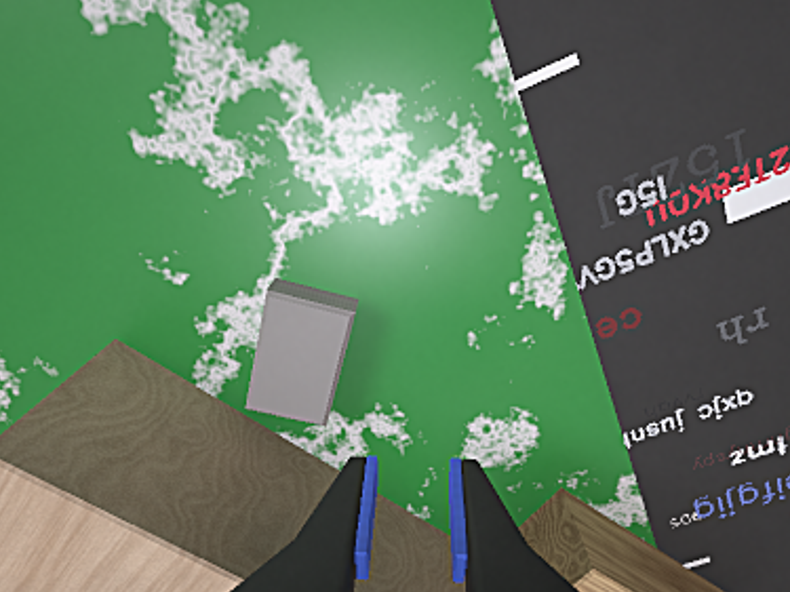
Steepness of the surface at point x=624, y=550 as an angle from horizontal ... 90°
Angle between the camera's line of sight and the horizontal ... 69°
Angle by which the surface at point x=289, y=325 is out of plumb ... 90°
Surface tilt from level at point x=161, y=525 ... 89°
